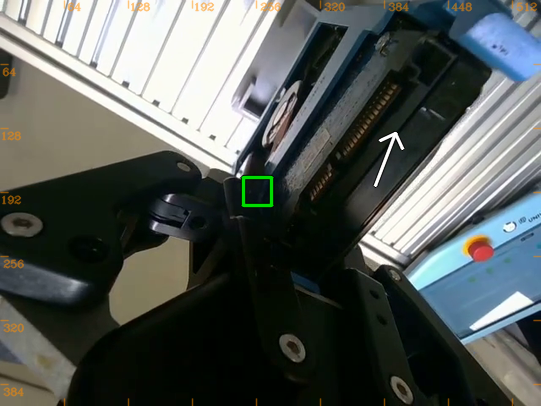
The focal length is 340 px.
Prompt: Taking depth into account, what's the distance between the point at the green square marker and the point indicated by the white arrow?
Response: about 6 centimeters

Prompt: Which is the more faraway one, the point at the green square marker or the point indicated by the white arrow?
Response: the point at the green square marker

